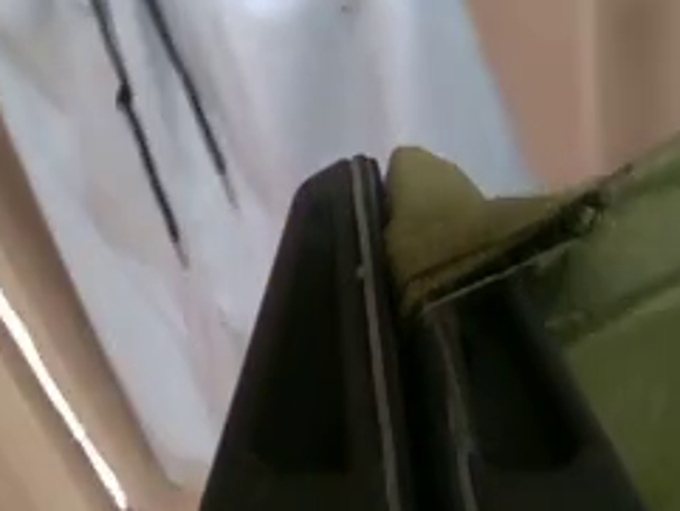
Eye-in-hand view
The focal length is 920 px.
[INFO] the surface at [29, 142] depth from viewpoint: 0.693 m
[INFO] the surface at [198, 441] to the surface at [29, 142] dist: 0.339 m
[INFO] viewer distance to the surface at [46, 323]: 0.839 m
[INFO] camera-to-surface at [139, 74] distance: 0.450 m
